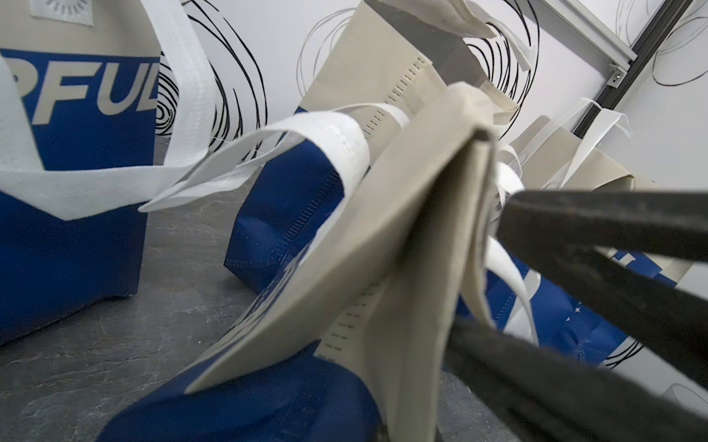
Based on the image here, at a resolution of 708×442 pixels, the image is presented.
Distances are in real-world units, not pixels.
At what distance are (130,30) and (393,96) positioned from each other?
147 millimetres

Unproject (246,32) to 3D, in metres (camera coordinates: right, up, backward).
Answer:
(-0.150, 0.254, -0.542)

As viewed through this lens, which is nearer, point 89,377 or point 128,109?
point 128,109

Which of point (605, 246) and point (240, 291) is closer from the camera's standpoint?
point (605, 246)

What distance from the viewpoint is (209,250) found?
0.394m

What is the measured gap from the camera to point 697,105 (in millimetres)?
530

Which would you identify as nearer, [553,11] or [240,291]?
[240,291]

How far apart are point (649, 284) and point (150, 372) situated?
12.21 inches

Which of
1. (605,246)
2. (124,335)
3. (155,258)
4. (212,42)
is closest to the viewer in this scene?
(605,246)

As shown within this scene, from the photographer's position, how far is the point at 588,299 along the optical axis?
0.072 m

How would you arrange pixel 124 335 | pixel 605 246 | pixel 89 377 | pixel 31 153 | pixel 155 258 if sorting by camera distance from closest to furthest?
pixel 605 246 < pixel 31 153 < pixel 89 377 < pixel 124 335 < pixel 155 258

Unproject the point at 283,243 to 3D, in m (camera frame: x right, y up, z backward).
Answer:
(-0.062, -0.020, -0.326)

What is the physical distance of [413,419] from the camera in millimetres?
74

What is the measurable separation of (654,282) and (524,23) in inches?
26.21

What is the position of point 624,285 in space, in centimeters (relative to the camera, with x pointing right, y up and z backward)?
(6.1, -1.4, -6.9)

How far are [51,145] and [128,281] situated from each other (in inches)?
5.04

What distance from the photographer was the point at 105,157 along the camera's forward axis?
0.731 feet

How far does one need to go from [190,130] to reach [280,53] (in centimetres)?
43.2

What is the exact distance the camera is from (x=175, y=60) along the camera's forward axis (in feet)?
0.548

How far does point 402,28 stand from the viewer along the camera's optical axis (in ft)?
0.774

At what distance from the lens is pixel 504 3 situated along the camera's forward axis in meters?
0.570

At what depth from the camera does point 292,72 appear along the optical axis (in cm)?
57.9

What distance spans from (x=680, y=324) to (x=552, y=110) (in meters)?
0.754
